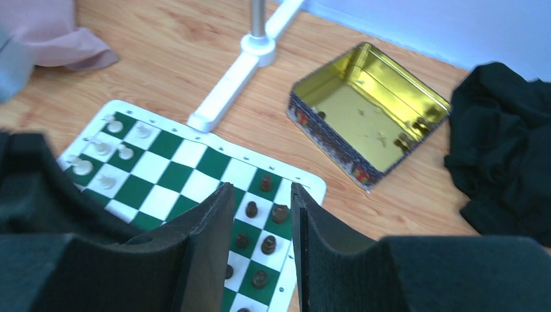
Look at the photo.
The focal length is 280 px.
<question>Is the tool tip left of the gold tin near [366, 110]? (Y/N)</question>
<answer>Y</answer>
<question>nearest to the jaws — the board near [182, 162] or the dark brown pawn near [268, 244]? Reply in plain English.</question>
<answer>Of the dark brown pawn near [268, 244] and the board near [182, 162], the fingertips are closer to the dark brown pawn.</answer>
<question>From this vantage point, how far off is the gold tin near [366, 110]? Reply in plain English.</question>
<answer>The gold tin near [366, 110] has a depth from the camera of 0.437m.</answer>
